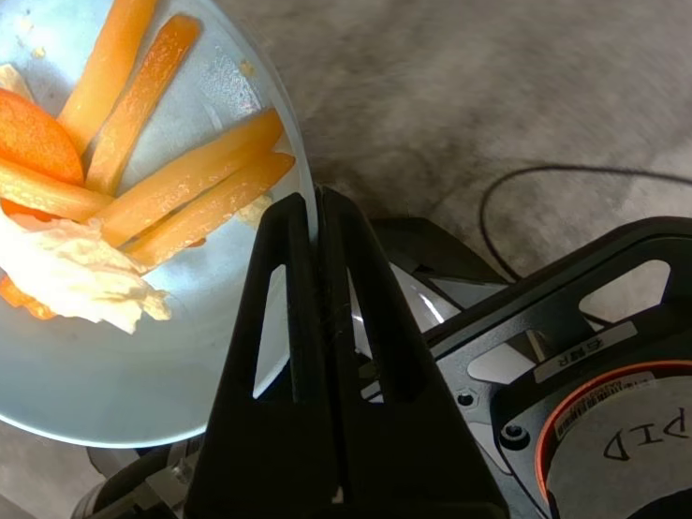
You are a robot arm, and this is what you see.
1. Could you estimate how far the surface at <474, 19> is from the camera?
66.8 cm
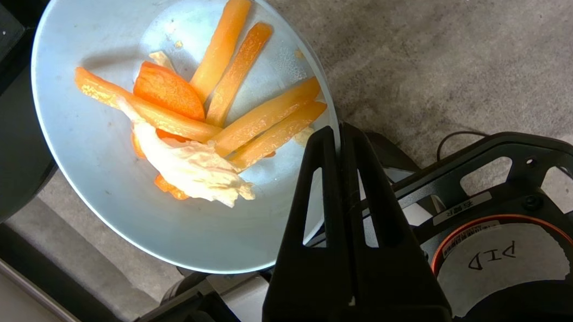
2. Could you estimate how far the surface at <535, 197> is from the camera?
20.8 cm
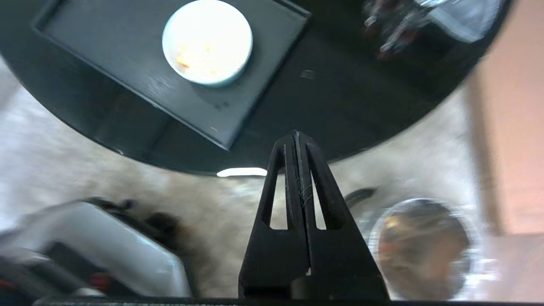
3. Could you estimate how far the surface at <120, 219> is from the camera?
57.0 cm
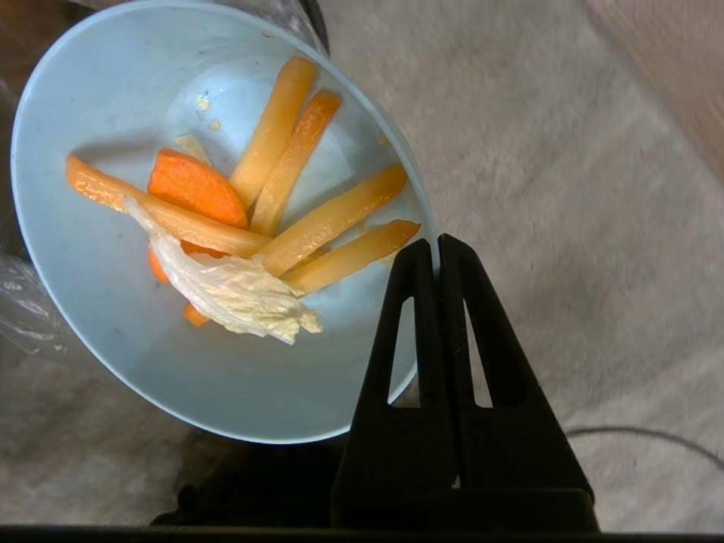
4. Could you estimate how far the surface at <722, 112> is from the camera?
49.2 cm
